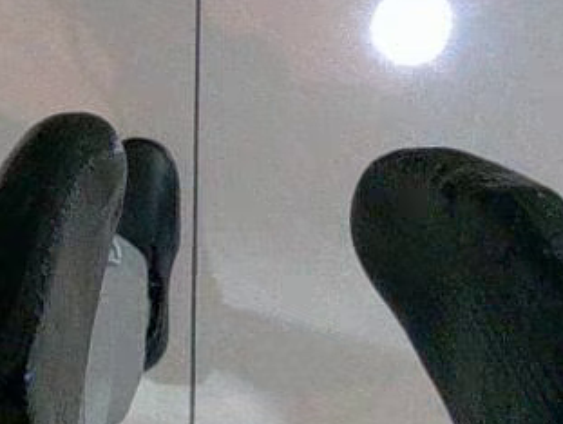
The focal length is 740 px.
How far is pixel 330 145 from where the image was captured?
0.642 meters

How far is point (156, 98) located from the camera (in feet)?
2.005

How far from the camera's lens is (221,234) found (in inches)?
25.16

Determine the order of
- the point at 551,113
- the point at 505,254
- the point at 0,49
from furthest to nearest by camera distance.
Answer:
the point at 551,113
the point at 0,49
the point at 505,254

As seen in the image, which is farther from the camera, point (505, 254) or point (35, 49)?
point (35, 49)

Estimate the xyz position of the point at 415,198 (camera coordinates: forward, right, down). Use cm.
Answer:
(8.9, 1.6, -0.2)

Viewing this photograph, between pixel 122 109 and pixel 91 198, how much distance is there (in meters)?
0.541

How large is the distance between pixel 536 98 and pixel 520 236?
638 mm

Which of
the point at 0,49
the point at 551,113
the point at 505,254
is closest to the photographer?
the point at 505,254

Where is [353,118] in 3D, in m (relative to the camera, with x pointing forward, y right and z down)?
(0.642, 0.062, -0.080)

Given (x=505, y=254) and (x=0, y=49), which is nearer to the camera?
(x=505, y=254)

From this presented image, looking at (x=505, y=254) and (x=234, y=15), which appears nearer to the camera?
(x=505, y=254)

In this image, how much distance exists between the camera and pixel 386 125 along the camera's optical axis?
64.8 centimetres

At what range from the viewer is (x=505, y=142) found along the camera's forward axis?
2.196 feet

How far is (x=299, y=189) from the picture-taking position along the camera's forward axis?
643 millimetres

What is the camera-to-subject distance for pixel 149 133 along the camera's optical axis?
2.014ft

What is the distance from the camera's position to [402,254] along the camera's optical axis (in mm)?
94

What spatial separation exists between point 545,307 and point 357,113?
1.912ft

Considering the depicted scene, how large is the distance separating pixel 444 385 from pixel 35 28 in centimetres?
57.1

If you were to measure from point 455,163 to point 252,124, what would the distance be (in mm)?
548

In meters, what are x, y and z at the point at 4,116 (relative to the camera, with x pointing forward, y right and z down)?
(0.593, -0.233, -0.078)

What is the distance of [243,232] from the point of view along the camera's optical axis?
2.106 ft

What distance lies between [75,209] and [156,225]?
20.91 inches
